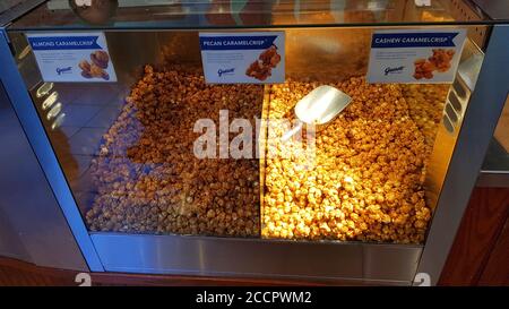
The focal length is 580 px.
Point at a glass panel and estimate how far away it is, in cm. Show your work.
Pixel: (231, 191)
Endpoints: (41, 120), (451, 144)
Span in pixels = sqrt((451 - 41)^2 + (144 - 120)^2) = 411 px
Physical span: about 102.8 cm
Depth = focal length * physical span / span in pixels = 580 * 102.8 / 411 = 145.1 cm
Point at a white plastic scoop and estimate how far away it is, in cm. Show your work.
Pixel: (318, 108)
Endpoints: (282, 137), (343, 92)
Span in pixels = sqrt((343 - 282)^2 + (137 - 92)^2) = 76 px
Physical span: about 19.3 cm
Depth = focal length * physical span / span in pixels = 580 * 19.3 / 76 = 147.3 cm
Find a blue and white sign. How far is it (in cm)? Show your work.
Pixel: (415, 56)
Endpoints: (370, 60), (462, 50)
Span in pixels = sqrt((462 - 370)^2 + (60 - 50)^2) = 93 px
Physical span: about 17.8 cm
Depth = focal length * physical span / span in pixels = 580 * 17.8 / 93 = 111.0 cm
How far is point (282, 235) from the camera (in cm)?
143.0
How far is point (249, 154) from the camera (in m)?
1.46
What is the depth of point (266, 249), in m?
1.44
